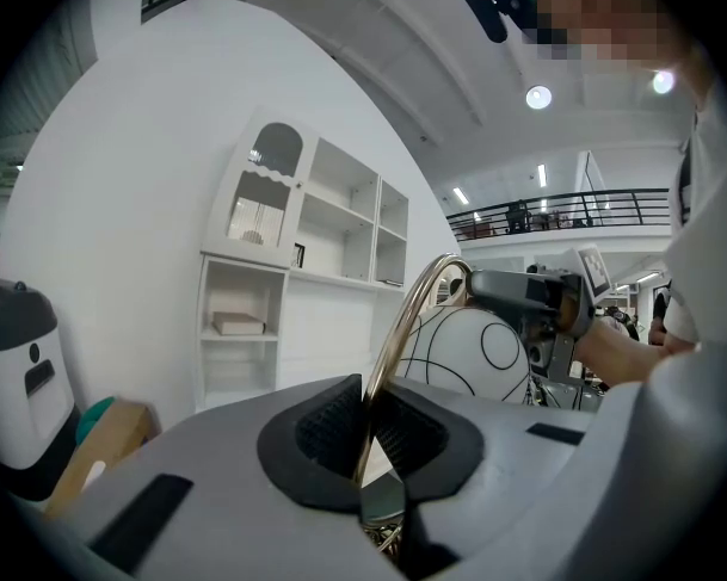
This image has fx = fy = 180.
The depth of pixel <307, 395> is 3.1 inches.
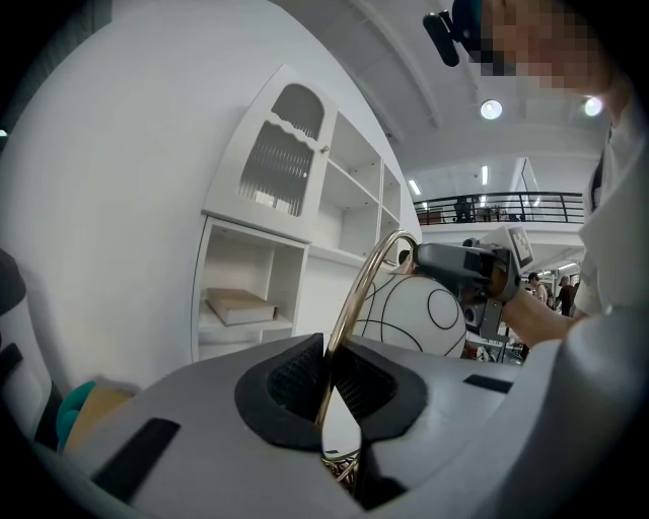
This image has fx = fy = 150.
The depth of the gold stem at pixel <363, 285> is 3.8 inches.
